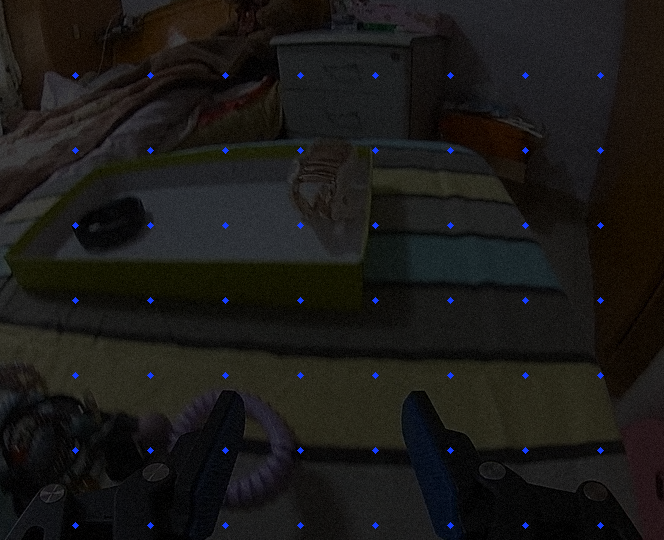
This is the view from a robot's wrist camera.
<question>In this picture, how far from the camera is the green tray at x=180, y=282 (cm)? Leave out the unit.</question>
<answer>19.1</answer>
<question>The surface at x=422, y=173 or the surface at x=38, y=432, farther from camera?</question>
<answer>surface at x=422, y=173</answer>
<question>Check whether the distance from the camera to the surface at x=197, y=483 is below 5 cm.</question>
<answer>No</answer>
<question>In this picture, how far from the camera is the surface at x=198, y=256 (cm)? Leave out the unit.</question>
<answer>23.2</answer>
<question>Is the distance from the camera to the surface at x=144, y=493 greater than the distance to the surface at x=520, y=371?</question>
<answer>No</answer>
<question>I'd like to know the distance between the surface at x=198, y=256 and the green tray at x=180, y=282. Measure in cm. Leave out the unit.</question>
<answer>4.4</answer>
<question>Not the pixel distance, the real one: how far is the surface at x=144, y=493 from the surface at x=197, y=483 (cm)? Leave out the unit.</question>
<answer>1.3</answer>
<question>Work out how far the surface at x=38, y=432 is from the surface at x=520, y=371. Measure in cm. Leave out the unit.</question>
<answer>23.6</answer>
